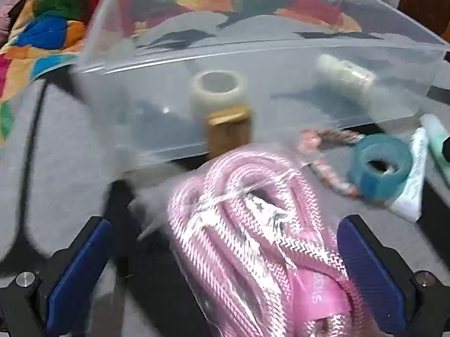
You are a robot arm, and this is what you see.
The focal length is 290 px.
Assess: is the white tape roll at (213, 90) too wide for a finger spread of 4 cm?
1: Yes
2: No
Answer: 2
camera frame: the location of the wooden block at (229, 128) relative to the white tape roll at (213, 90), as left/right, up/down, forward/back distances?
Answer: 0.8 cm right / 1.9 cm down / 0.5 cm forward
